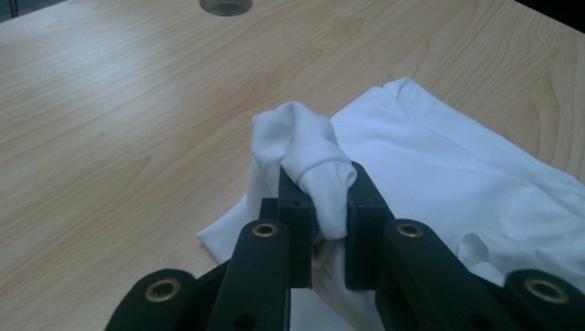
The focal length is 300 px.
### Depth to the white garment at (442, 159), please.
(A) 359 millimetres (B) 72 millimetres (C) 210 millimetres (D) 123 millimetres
C

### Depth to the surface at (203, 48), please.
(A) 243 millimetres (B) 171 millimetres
A

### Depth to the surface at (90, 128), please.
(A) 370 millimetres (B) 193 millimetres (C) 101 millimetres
B

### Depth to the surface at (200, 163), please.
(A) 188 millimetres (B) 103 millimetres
A

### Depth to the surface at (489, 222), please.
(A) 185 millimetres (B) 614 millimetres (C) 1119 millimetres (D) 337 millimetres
A

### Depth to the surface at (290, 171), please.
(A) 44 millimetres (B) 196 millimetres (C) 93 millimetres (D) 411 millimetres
C

